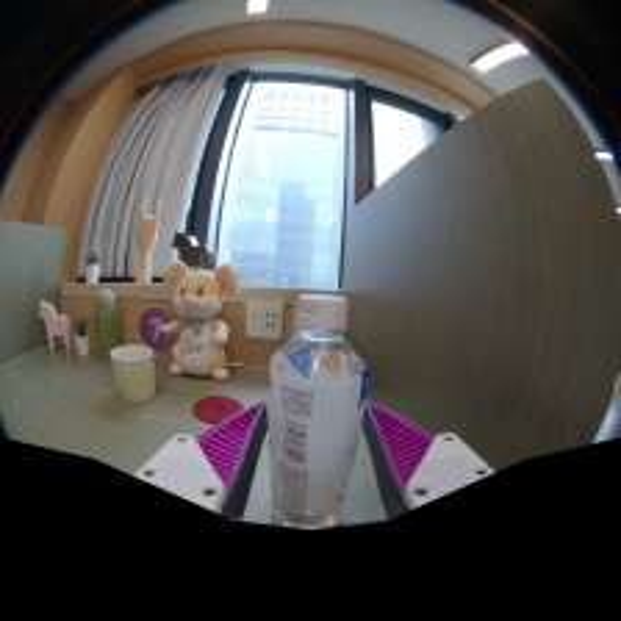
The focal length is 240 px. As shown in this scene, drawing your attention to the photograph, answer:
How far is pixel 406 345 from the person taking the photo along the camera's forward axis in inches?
11.35

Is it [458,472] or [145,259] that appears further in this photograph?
[145,259]

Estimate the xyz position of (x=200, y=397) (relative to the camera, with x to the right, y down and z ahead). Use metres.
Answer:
(-0.209, 0.167, 0.404)

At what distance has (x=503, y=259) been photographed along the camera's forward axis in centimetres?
13.3

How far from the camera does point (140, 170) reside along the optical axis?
723 millimetres

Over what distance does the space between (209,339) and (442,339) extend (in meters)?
0.449

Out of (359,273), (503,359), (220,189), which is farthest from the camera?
(220,189)

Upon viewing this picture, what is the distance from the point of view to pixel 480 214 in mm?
150

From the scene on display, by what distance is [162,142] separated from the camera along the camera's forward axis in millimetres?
746

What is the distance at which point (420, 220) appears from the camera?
0.250 meters

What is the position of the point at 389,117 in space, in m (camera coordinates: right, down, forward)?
(0.529, -1.299, 1.180)

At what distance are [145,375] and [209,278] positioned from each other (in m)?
0.250

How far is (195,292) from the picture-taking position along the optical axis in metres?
0.474

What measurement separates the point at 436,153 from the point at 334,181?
1.191m

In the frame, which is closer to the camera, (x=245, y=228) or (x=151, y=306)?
(x=151, y=306)

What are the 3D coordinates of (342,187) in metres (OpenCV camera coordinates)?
(0.177, -0.700, 1.257)

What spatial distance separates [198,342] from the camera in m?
0.480

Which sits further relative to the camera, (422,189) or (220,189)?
(220,189)

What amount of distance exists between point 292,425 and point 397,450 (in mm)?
61

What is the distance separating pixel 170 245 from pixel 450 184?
98.4 cm

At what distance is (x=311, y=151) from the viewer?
1193 mm

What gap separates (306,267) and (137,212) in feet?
2.944

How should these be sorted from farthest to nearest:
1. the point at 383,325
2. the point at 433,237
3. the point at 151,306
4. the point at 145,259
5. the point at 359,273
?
the point at 145,259
the point at 151,306
the point at 359,273
the point at 383,325
the point at 433,237
